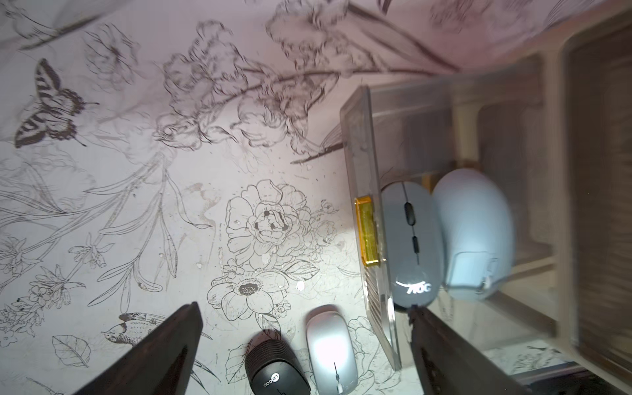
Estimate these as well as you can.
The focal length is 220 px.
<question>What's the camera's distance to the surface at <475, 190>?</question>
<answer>around 18.7 centimetres</answer>
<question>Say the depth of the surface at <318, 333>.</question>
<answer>around 27.5 centimetres</answer>
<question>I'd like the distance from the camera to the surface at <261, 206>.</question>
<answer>around 27.4 centimetres</answer>
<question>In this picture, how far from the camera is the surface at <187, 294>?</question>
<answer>around 26.9 centimetres</answer>
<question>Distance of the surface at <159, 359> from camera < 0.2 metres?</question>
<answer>yep</answer>
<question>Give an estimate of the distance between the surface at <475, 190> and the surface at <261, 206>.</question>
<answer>around 21.8 centimetres</answer>
